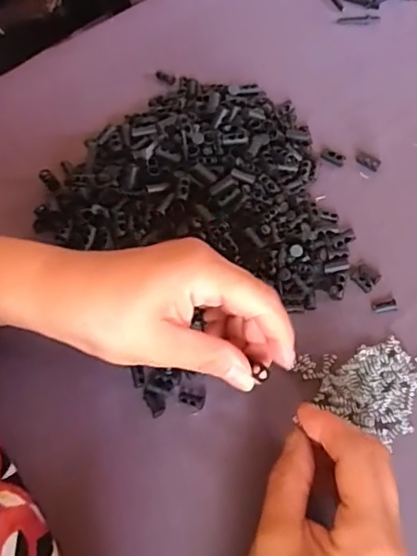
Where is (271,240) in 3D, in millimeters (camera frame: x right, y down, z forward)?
(46, -27, 355)

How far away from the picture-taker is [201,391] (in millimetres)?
346

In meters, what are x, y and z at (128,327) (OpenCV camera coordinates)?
(-0.037, 0.023, 0.273)

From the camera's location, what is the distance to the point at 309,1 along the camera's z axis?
0.434 meters

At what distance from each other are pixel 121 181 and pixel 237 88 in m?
0.119

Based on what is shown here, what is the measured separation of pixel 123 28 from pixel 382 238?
293 millimetres

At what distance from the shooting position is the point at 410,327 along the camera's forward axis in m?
0.338

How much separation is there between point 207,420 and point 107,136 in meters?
0.221

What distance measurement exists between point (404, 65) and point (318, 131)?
10.2 centimetres

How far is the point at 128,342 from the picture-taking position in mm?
277

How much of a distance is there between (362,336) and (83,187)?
0.225 m

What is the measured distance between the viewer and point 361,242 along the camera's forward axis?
0.359 metres

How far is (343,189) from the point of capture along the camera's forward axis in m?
0.376

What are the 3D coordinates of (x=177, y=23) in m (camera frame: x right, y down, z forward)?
(-0.024, -0.225, 0.444)

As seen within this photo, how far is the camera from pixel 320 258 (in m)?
0.355

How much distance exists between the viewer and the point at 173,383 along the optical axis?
351 millimetres

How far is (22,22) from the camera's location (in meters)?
0.759
